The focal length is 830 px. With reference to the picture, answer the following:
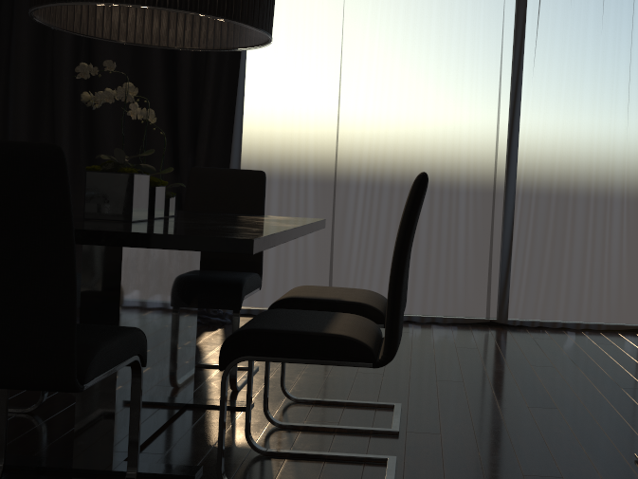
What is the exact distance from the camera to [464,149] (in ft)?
18.4

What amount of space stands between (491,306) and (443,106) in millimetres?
1423

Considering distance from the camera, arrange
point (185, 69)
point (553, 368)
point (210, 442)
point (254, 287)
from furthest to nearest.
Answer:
point (185, 69) → point (553, 368) → point (254, 287) → point (210, 442)

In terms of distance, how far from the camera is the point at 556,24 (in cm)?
559

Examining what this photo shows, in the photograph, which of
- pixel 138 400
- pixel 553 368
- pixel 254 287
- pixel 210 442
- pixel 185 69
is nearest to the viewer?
pixel 138 400

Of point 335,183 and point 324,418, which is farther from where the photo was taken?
point 335,183

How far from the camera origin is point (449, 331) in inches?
214

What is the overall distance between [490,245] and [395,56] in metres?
1.45

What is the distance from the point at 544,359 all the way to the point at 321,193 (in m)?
1.92

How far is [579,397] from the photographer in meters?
3.75

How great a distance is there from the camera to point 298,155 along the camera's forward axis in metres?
5.70

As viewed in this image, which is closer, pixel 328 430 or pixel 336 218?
pixel 328 430

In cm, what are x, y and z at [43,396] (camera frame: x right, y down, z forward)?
(-101, 58, 326)

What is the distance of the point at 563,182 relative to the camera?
564 centimetres

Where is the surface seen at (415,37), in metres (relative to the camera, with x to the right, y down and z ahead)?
(0.66, -1.38, 5.62)

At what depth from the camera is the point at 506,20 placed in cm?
558

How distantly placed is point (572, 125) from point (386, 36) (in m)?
1.42

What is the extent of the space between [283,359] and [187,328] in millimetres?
1012

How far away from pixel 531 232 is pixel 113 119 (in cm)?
287

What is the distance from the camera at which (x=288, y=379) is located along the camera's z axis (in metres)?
3.93

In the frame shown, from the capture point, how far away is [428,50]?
5.64 meters

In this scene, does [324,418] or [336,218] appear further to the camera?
[336,218]

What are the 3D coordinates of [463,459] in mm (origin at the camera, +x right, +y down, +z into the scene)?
(493, 753, 2840)
